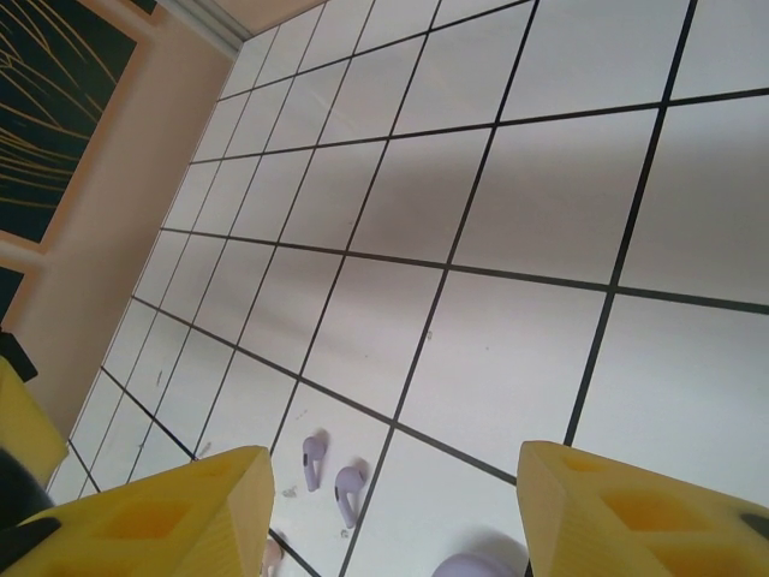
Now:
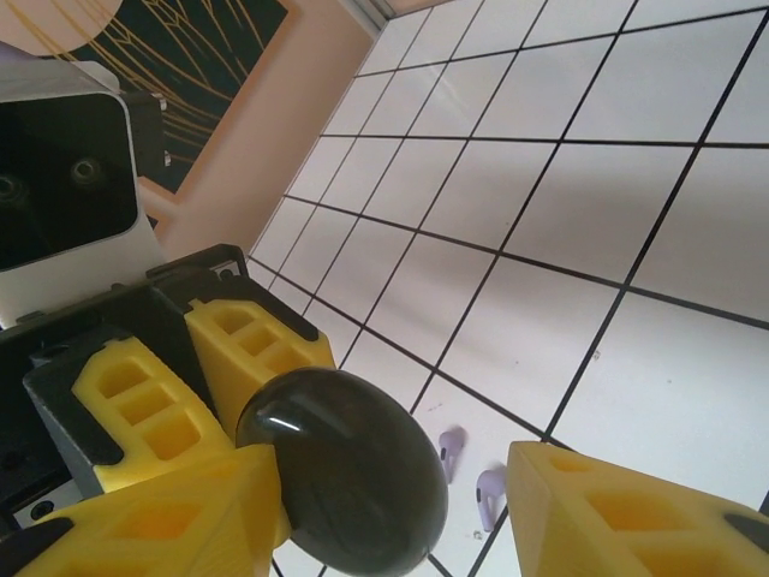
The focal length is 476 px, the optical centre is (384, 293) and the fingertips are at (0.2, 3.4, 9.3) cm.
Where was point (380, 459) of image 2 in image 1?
out of view
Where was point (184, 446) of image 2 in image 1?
out of view
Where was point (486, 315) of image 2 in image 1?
[340, 314]
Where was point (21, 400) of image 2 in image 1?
out of view
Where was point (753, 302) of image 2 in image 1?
[545, 261]
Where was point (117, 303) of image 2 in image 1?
out of view
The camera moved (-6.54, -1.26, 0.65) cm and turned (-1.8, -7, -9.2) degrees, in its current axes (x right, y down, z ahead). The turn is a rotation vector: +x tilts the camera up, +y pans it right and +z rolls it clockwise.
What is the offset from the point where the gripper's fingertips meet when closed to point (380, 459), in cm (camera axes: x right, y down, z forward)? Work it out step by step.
Same point in image 1: out of view, so can't triangulate
Depth ~ 8.3 cm
Right of the camera = (x - centre x) * depth / focal length = (380 - 384) * 8.3 / 476 = -0.1 cm
Down from the camera = (y - centre y) * depth / focal length = (459 - 293) * 8.3 / 476 = 2.9 cm
Offset = (right, down, depth) - fingertips = (-0.1, 2.9, 8.3) - (0.2, 3.4, 9.3) = (-0.3, -0.5, -1.0) cm
Is that point where the fingertips would close? yes
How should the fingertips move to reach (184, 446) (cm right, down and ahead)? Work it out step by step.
Same point in image 1: out of view, so can't triangulate
Depth ~ 10.5 cm
Right of the camera = (x - centre x) * depth / focal length = (184 - 384) * 10.5 / 476 = -4.4 cm
Down from the camera = (y - centre y) * depth / focal length = (446 - 293) * 10.5 / 476 = 3.4 cm
Offset = (right, down, depth) - fingertips = (-4.4, 3.4, 10.5) - (0.2, 3.4, 9.3) = (-4.6, 0.0, 1.2) cm
Is that point where the fingertips would close? maybe
